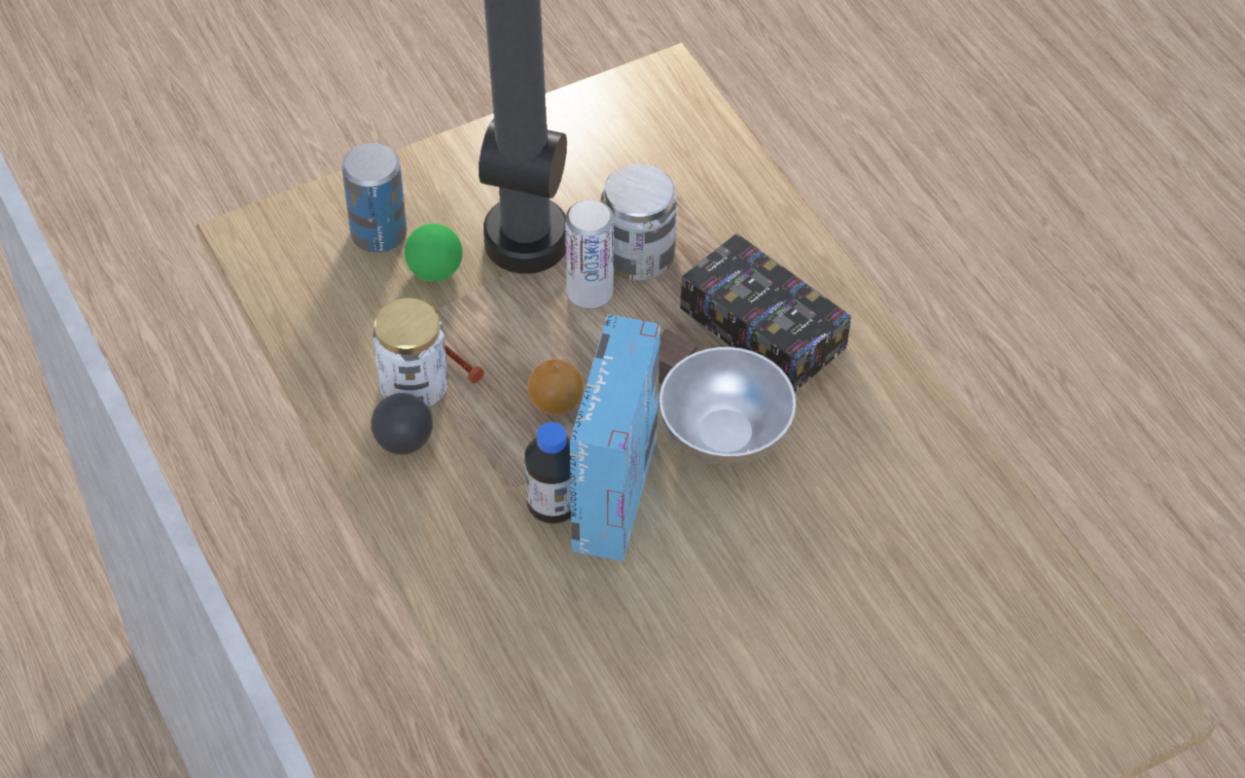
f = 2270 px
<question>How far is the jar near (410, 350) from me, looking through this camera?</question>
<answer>7.9 feet.</answer>
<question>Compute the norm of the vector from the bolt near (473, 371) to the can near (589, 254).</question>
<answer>0.6 feet.</answer>
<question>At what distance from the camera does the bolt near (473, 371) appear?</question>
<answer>8.2 feet.</answer>
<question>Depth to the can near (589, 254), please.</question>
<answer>8.2 feet.</answer>
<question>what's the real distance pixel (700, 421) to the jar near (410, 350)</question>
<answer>1.1 feet.</answer>
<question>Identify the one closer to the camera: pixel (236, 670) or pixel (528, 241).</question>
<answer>Pixel (236, 670).</answer>
